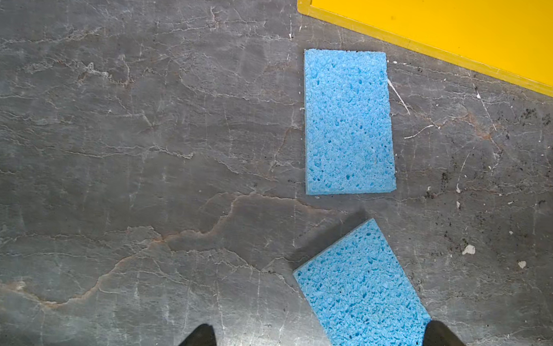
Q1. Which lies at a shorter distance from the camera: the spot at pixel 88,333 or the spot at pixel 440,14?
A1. It looks like the spot at pixel 88,333 is nearer.

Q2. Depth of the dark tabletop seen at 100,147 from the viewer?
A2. Approximately 0.247 m.

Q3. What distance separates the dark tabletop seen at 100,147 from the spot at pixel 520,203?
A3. They're about 0.373 m apart.

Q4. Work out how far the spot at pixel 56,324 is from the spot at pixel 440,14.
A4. Roughly 0.404 m.

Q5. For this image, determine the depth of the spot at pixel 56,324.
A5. Approximately 0.219 m.

